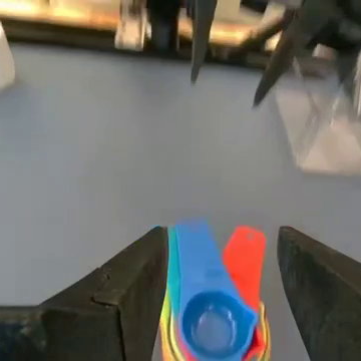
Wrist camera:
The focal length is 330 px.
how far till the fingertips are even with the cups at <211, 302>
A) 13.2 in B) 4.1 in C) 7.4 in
B
